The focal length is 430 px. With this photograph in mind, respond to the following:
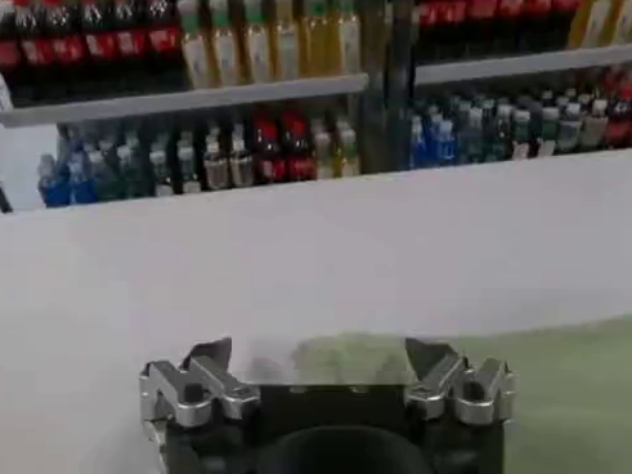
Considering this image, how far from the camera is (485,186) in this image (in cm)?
38.7

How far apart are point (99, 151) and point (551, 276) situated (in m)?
1.083

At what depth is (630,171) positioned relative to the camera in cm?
39.8

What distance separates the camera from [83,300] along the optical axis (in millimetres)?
278

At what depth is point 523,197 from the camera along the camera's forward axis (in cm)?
36.7

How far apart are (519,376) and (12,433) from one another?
0.252 meters

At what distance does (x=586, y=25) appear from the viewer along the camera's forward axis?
109.5 cm

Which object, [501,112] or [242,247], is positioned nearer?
[242,247]

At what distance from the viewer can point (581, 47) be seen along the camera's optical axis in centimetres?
112.0

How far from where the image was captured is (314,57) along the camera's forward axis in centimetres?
104.1

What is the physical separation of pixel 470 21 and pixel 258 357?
1095mm

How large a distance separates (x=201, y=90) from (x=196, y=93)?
1.4cm

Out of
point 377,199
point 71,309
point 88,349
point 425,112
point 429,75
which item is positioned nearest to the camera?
point 88,349

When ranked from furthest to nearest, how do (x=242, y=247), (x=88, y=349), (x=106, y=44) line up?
1. (x=106, y=44)
2. (x=242, y=247)
3. (x=88, y=349)

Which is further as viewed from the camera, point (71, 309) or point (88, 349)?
point (71, 309)

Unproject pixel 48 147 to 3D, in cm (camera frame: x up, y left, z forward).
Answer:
(30.7, 92.0, 140.7)

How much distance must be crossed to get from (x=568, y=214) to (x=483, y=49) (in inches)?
35.87

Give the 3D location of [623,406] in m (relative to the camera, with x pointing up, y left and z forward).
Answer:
(-0.079, -0.143, 0.202)

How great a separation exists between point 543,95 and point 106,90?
47.85 inches

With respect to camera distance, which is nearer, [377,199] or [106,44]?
[377,199]

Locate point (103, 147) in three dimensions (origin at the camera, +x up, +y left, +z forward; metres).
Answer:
(0.239, 0.569, 1.107)

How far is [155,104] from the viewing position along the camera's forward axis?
0.994 m

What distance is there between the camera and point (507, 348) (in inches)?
9.20
